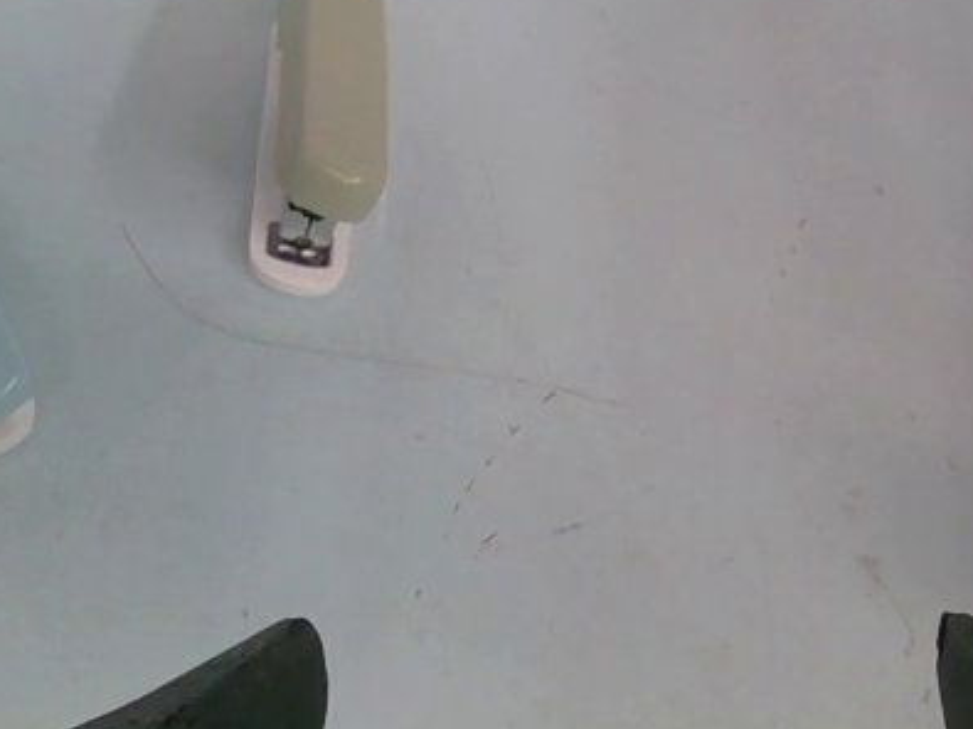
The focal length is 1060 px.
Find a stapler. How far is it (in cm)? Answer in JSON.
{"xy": [326, 72], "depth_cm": 30.0}
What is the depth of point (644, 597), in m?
0.35
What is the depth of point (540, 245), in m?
0.38
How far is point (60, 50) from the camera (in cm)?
32.3
